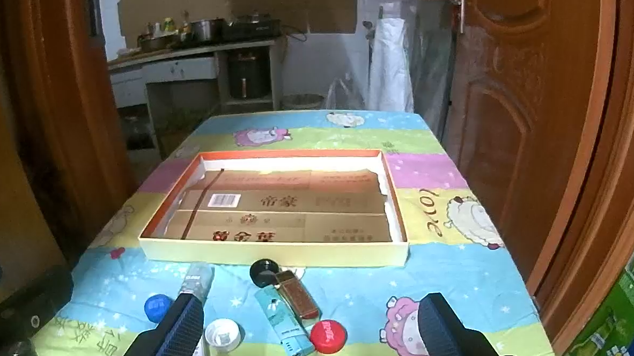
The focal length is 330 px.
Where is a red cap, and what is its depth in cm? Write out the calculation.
Position in the image: (327, 335)
Opposite edges: (309, 337), (347, 337)
Size in pixels = 347 - 309 = 38 px
Physical size ~ 3.1 cm
Depth = focal length * physical size / size in pixels = 330 * 3.1 / 38 = 26.9 cm
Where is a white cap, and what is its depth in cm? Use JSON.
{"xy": [223, 334], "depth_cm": 27.0}
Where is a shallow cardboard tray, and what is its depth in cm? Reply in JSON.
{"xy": [277, 256], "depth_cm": 33.7}
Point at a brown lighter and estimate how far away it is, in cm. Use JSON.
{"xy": [299, 297], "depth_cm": 29.1}
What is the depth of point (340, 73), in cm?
221.0
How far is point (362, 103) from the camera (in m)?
1.70
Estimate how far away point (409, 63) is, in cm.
170.8
